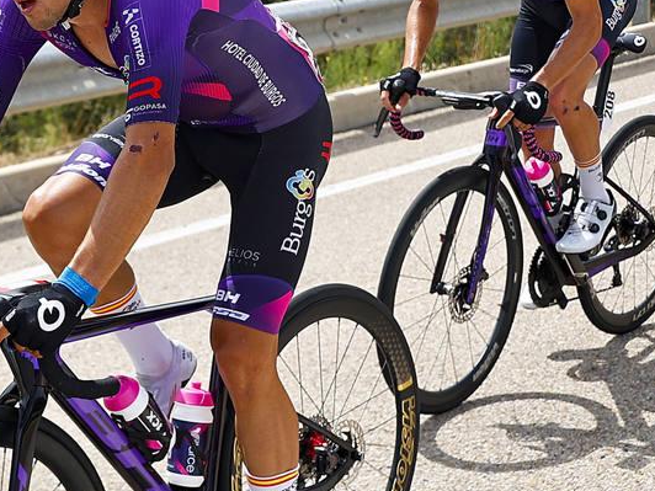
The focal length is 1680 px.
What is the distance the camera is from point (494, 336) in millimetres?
6583

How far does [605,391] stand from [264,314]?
2617 mm

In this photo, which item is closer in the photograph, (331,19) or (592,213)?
(592,213)

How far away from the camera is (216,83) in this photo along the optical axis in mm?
4328

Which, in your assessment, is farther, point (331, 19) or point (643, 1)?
point (643, 1)

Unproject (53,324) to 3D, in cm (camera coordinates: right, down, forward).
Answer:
(-58, 17, 354)

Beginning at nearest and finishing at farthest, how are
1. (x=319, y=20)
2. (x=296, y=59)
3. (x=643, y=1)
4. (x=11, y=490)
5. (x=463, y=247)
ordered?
(x=11, y=490) → (x=296, y=59) → (x=463, y=247) → (x=319, y=20) → (x=643, y=1)

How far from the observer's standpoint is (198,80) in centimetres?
432

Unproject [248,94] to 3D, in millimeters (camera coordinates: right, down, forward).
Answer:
(-206, -392, 4351)

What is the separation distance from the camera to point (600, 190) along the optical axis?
6.83 m

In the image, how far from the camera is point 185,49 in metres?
4.19

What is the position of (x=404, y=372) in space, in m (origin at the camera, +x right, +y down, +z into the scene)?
(0.22, 0.37, 4.88)

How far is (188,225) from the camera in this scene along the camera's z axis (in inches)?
351

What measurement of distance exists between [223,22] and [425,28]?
8.72ft

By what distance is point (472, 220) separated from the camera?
6.32m

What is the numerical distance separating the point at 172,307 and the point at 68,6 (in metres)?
0.77

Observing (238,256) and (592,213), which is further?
(592,213)

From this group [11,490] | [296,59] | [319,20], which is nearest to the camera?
[11,490]

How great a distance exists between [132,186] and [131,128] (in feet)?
0.48

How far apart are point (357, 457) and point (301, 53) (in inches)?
46.8

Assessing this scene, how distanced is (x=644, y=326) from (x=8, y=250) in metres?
3.35

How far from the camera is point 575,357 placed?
6.91 metres

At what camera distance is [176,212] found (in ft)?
30.3
